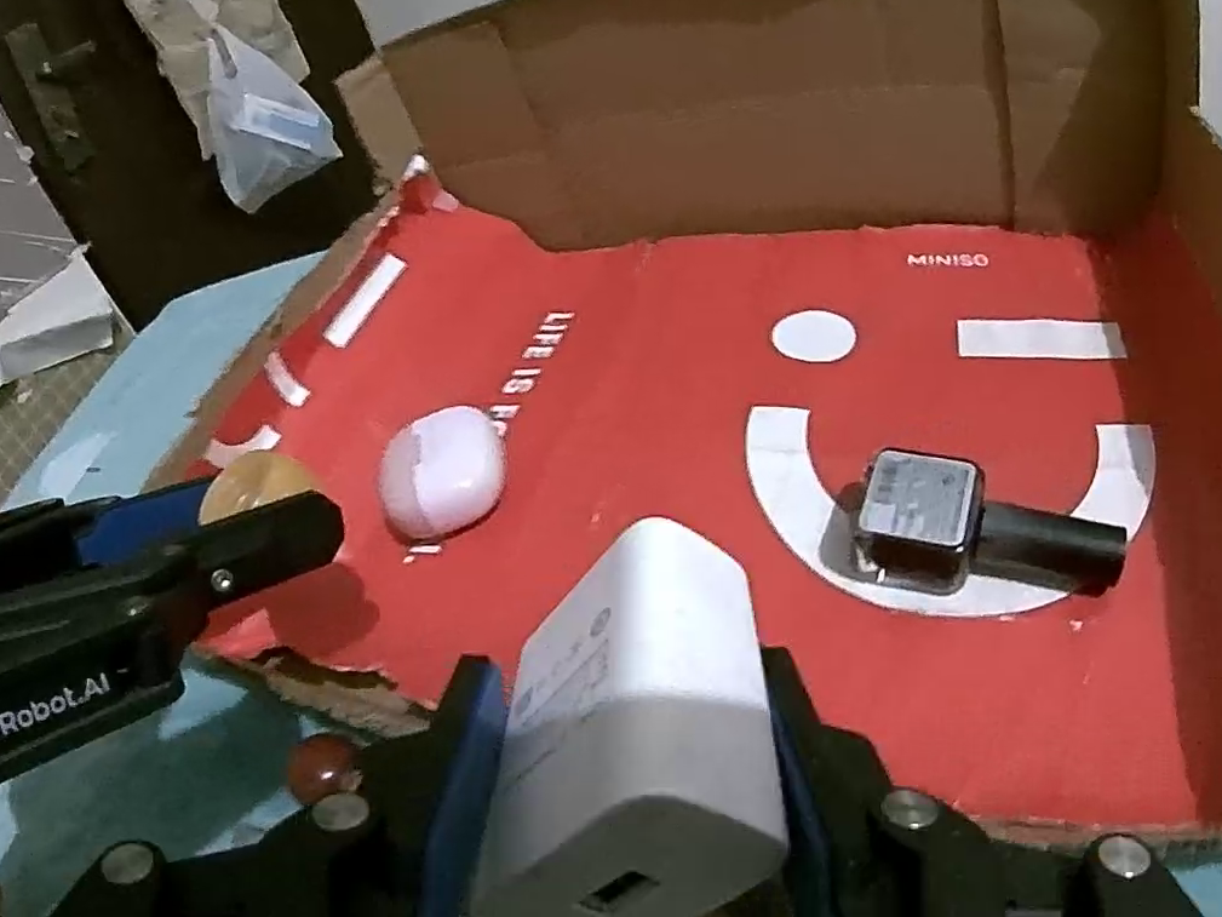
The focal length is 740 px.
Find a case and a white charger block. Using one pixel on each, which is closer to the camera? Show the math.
Case: pixel (440, 470), depth ≈ 24.5 cm
White charger block: pixel (636, 756), depth ≈ 8.1 cm
Compare the depths: 8.1 < 24.5
Closer: white charger block
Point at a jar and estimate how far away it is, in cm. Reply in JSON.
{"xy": [254, 482], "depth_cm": 17.6}
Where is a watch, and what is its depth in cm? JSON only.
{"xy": [935, 521], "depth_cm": 17.9}
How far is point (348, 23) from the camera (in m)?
1.259
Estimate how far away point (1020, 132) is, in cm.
24.6
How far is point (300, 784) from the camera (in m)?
0.184
